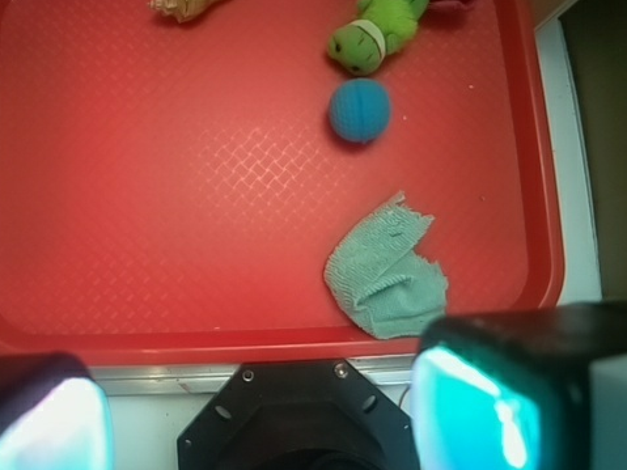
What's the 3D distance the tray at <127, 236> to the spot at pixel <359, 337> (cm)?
16.6 cm
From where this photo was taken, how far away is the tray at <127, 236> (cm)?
27.5 cm
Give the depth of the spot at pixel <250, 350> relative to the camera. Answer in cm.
26.8 cm
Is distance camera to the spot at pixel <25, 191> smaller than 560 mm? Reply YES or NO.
YES
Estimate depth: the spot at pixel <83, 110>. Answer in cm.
27.4 cm
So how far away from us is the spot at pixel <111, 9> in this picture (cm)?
27.9 cm
